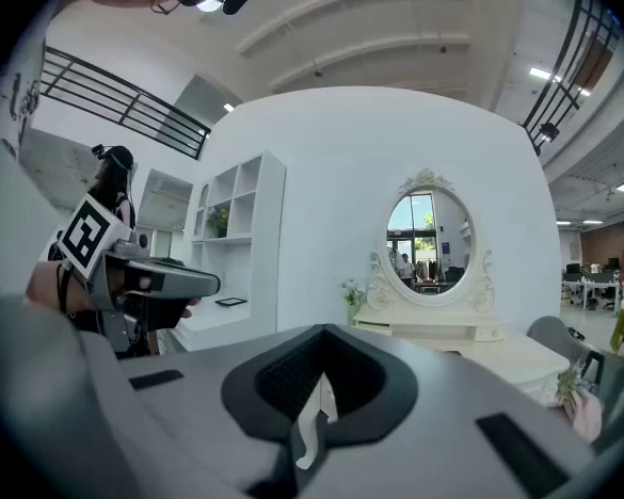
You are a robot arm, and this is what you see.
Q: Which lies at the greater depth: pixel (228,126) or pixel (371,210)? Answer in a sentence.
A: I'd go with pixel (228,126).
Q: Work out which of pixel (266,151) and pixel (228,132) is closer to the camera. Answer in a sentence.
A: The closer one is pixel (266,151).
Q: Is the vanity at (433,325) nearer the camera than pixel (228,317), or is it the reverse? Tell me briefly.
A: The vanity at (433,325), by the look of it.
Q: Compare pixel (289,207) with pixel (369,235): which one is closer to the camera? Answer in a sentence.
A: Pixel (369,235) is closer.
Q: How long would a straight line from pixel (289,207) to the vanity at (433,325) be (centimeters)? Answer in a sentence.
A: The distance is about 114.0 cm.
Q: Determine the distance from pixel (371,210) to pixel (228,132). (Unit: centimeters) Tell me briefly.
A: approx 246.0 cm
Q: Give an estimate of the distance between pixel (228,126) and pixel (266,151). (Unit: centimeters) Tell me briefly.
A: Looks like 184.6 cm.
